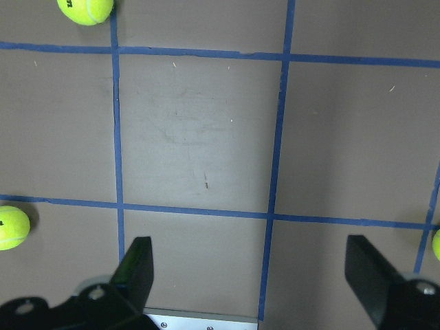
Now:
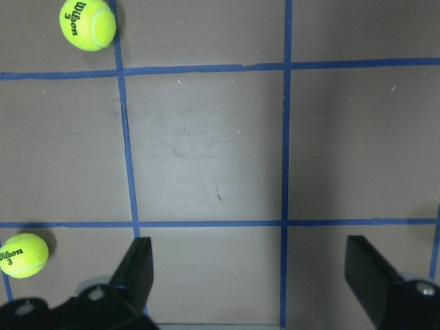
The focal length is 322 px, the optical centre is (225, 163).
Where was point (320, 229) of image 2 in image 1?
[305, 226]
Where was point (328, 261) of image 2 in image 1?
[312, 258]
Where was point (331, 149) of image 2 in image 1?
[323, 146]
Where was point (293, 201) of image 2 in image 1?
[280, 195]
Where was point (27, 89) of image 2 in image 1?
[18, 60]
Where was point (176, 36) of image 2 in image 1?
[174, 16]
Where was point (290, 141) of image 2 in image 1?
[282, 135]
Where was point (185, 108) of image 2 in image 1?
[178, 92]
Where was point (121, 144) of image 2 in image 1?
[111, 123]
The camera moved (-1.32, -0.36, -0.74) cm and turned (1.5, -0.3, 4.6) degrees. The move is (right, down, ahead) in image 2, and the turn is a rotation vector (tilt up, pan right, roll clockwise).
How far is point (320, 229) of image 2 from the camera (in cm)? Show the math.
Same point in image 1: (305, 226)
Lens distortion: small
Corrected for the turn = (305, 226) rotated by (-1.5, 0.3, -4.6) degrees = (312, 228)
Disparity in x = 312 − 320 = -8 px, too small to triangulate
Estimated depth ≈ 50.8 cm
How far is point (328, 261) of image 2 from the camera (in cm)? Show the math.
Same point in image 1: (312, 258)
Lens distortion: small
Corrected for the turn = (312, 258) rotated by (-1.5, 0.3, -4.6) degrees = (322, 260)
Disparity in x = 322 − 328 = -6 px, too small to triangulate
Estimated depth ≈ 52.1 cm
